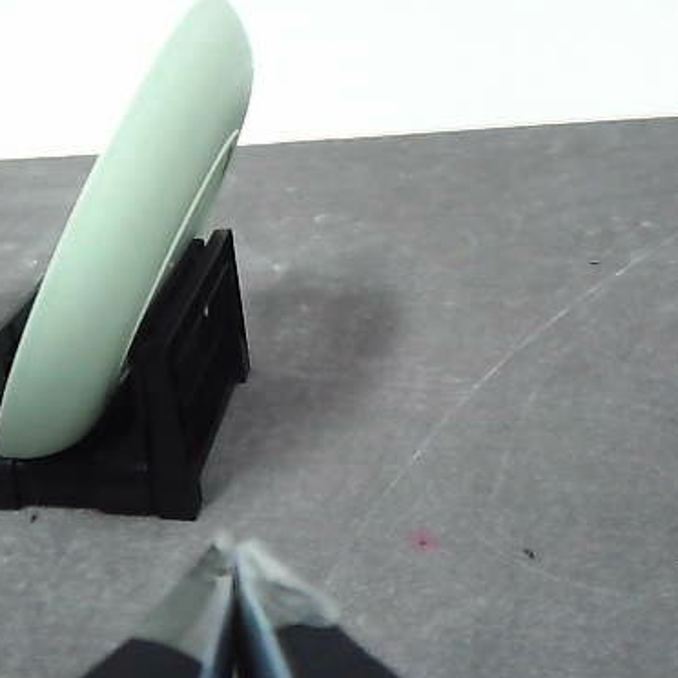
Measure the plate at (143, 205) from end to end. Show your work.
True span ≈ 17.3 cm
Opposite edges: (17, 457), (237, 18)
Apparent span = √((237 − 17)² + (457 − 18)²) = 491 px
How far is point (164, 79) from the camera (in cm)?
24.9
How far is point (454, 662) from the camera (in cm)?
25.6
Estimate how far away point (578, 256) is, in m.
0.481
